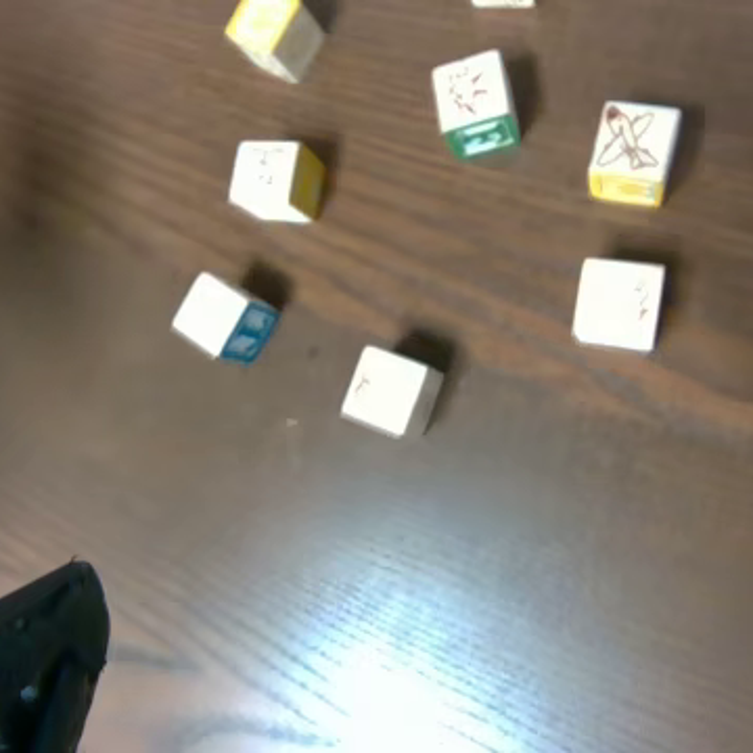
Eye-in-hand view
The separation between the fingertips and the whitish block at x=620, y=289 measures 19 centimeters.
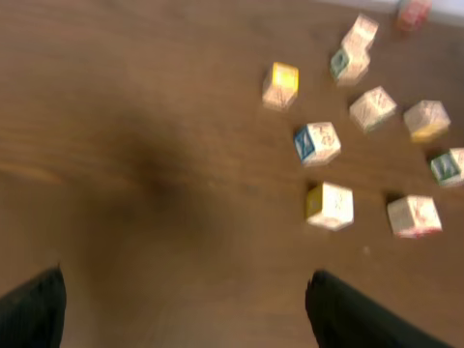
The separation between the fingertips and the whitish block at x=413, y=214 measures 30 centimeters.
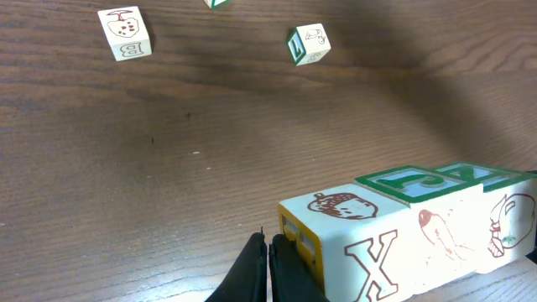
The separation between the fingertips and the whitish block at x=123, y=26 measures 21 centimeters.
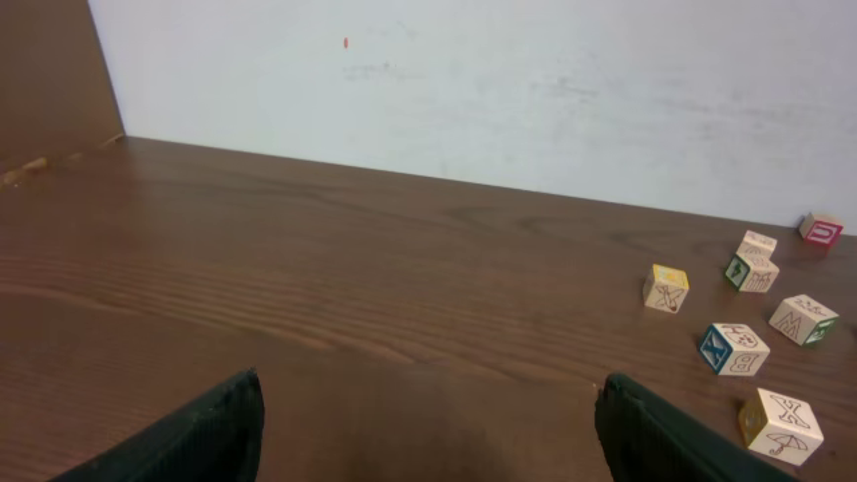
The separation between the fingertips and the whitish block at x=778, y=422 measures 29 centimeters.
